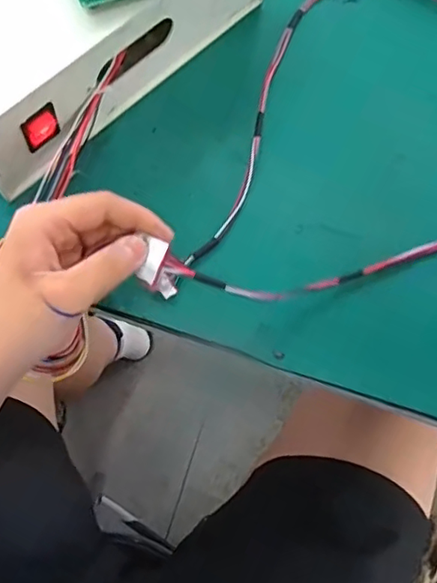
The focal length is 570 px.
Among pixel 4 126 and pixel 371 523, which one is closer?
pixel 4 126

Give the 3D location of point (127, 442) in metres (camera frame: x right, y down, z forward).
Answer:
(-0.171, 0.281, 1.023)

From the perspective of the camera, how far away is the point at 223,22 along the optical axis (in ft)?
1.449

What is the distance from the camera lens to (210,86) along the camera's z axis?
426 mm

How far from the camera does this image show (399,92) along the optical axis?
17.59 inches

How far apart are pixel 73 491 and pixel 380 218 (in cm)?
40.3

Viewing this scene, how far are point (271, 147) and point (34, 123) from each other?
16.6cm

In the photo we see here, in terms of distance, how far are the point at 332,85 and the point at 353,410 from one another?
0.329m

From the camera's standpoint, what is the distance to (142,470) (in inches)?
39.58

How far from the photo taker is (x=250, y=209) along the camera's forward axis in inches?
15.86

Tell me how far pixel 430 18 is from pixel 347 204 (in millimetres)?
172

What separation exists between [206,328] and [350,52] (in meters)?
0.246

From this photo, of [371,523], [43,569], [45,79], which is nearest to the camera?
[45,79]

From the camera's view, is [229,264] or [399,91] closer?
[229,264]

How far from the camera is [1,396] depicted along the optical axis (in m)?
0.326

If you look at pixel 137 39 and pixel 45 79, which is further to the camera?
pixel 137 39

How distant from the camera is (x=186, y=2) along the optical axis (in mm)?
391

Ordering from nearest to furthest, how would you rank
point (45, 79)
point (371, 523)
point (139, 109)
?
1. point (45, 79)
2. point (139, 109)
3. point (371, 523)

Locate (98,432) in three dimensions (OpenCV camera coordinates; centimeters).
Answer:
(-22.5, 26.5, 102.7)

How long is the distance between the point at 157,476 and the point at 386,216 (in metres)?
0.740

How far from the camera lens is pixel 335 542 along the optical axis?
1.577ft

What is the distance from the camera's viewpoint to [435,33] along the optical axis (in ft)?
1.509

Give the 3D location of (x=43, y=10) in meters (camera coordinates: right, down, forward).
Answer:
(-0.106, -0.168, 0.342)
